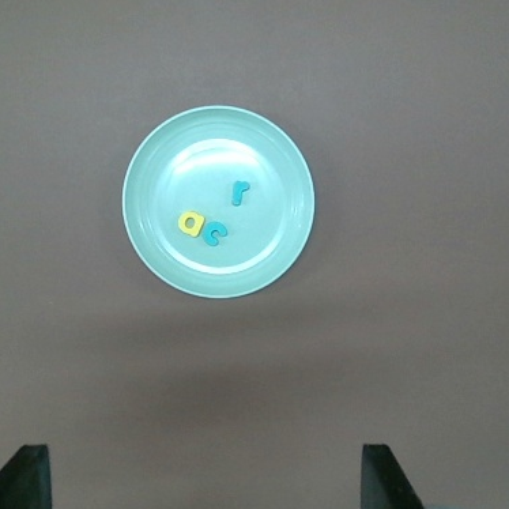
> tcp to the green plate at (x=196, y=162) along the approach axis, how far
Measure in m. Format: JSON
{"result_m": 0.405}
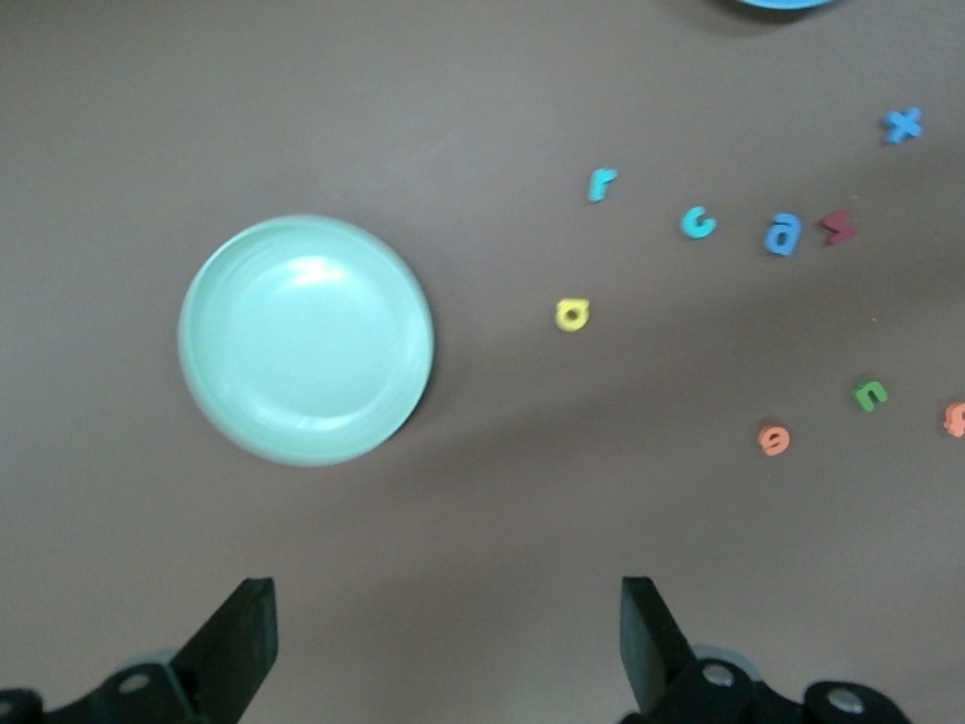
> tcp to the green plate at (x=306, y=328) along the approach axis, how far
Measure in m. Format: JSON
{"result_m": 0.326}
